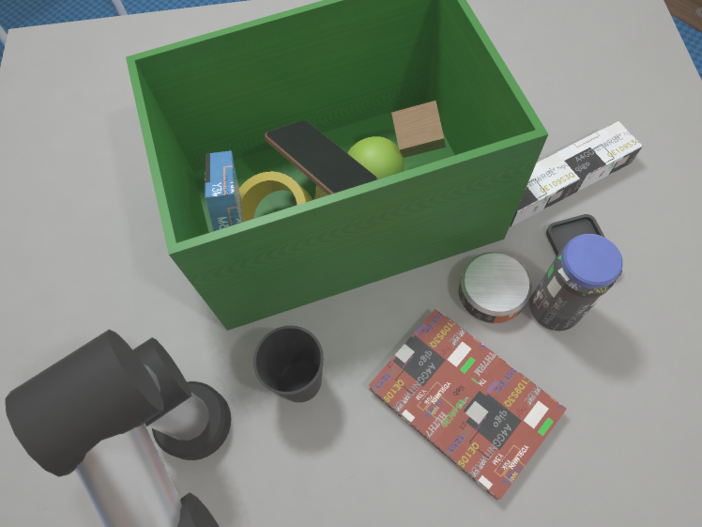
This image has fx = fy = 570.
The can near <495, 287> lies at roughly 68.7 centimetres from the camera.
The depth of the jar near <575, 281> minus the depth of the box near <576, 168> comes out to -17.0 centimetres.
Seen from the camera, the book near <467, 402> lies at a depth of 64.6 centimetres.
